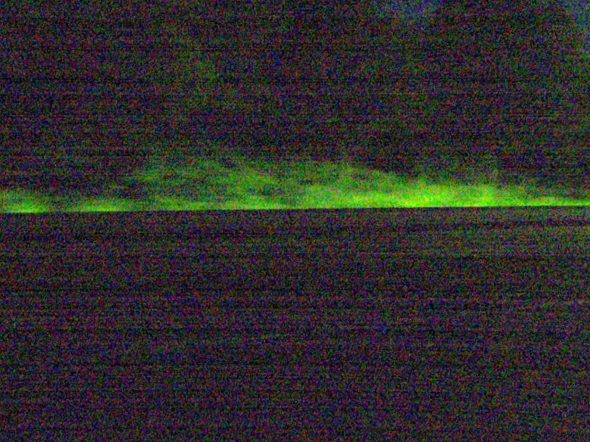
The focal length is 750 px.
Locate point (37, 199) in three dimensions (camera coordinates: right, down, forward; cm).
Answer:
(-847, -67, 2381)

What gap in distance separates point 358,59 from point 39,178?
738 inches

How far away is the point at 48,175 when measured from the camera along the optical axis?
1199 inches

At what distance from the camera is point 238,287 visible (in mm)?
7536

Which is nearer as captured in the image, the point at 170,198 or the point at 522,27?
the point at 170,198

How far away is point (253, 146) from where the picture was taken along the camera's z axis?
156ft

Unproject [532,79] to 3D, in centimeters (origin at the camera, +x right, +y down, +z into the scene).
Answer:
(1363, -795, 4449)

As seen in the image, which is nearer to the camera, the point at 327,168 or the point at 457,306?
the point at 457,306

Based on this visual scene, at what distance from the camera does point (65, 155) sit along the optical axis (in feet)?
111

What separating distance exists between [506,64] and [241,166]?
16.1m

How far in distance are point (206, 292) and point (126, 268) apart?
35.5 inches

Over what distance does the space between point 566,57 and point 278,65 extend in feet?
55.6

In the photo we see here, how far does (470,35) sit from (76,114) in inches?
1044

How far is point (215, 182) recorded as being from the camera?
33107 mm

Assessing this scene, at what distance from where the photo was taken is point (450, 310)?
7.91 meters

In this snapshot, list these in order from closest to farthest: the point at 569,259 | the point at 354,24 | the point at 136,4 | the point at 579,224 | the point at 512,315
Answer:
1. the point at 512,315
2. the point at 569,259
3. the point at 579,224
4. the point at 136,4
5. the point at 354,24

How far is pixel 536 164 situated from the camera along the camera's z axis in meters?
69.0

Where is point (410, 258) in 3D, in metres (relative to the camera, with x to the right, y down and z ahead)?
(1.28, 0.39, 8.59)

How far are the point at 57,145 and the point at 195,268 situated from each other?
104 ft

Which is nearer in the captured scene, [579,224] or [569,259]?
[569,259]

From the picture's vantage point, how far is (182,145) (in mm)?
40369

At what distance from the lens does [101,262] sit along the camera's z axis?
6.52 meters

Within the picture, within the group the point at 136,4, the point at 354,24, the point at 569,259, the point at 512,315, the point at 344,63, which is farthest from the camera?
the point at 344,63
